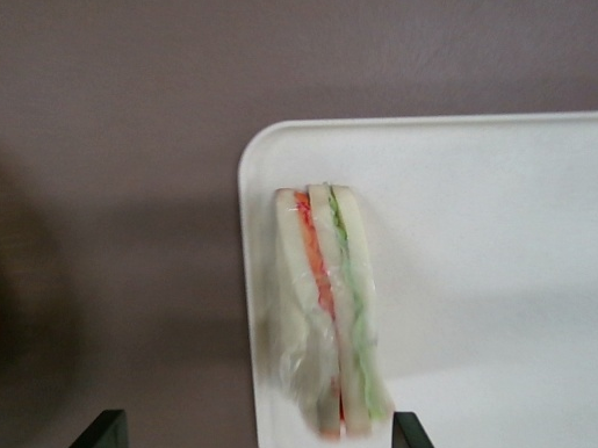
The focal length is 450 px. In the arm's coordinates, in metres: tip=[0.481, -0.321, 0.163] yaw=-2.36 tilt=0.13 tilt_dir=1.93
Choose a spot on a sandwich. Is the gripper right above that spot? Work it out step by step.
Sandwich: pixel (325, 336)
Where the gripper would land: (285, 305)
Gap right in the image ~ 0.023 m
Gap up in the image ~ -0.009 m
Image right, in the arm's axes = (cos(yaw), sin(yaw)) = (cos(-2.36), sin(-2.36)) = (-0.710, -0.704)
Image up, in the arm's axes = (-sin(yaw), cos(yaw)) = (0.704, -0.710)
Move = gap right * image right + gap up * image up = 0.023 * (-0.710, -0.704) + (-0.009) * (0.704, -0.710) = (-0.023, -0.010) m
New position = tip + move = (0.481, -0.321) + (-0.023, -0.010) = (0.458, -0.331) m
Distance to move = sqrt((-0.023)**2 + (-0.010)**2) = 0.025 m
Lined up (within 0.02 m)? 0.025 >= 0.02, so no
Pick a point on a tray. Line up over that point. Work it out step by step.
Tray: pixel (517, 226)
Where the gripper would land: (285, 305)
Gap right in the image ~ 0.149 m
Gap up in the image ~ 0.041 m
Image right, in the arm's axes = (cos(yaw), sin(yaw)) = (cos(-2.36), sin(-2.36)) = (-0.710, -0.704)
Image up, in the arm's axes = (-sin(yaw), cos(yaw)) = (0.704, -0.710)
Move = gap right * image right + gap up * image up = 0.149 * (-0.710, -0.704) + 0.041 * (0.704, -0.710) = (-0.077, -0.134) m
New position = tip + move = (0.481, -0.321) + (-0.077, -0.134) = (0.404, -0.455) m
Distance to move = sqrt((-0.077)**2 + (-0.134)**2) = 0.155 m
Lined up to begin with (within 0.02 m)? 0.155 >= 0.02, so no
